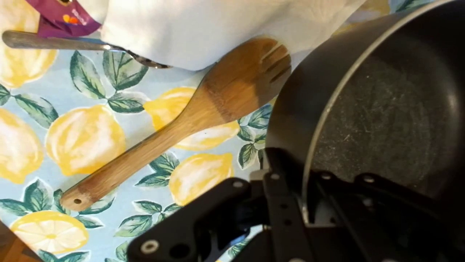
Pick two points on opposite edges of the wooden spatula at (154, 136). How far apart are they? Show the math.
True size ≈ 26.6 cm
Endpoints: (62, 196), (287, 52)
Size in pixels = √((287 - 62)² + (196 - 52)²) = 267 px
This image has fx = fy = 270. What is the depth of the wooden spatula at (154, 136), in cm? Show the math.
Distance = focal length · true size / size in pixels = 270 · 26.6 / 267 = 26.9 cm
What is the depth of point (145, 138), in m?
0.266
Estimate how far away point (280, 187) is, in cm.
11.6
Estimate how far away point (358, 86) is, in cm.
19.7
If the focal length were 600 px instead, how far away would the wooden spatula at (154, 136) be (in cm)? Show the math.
Distance = focal length · true size / size in pixels = 600 · 26.6 / 267 = 59.8 cm
